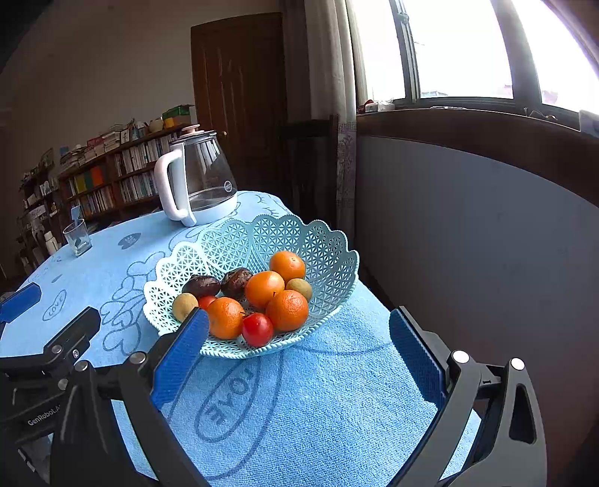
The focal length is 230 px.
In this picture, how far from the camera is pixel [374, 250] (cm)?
111.2 cm

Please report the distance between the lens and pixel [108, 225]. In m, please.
1.774 m

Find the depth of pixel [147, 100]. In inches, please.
55.4 in

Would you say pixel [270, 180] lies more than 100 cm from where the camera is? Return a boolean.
true

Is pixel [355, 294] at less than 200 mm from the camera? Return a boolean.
false

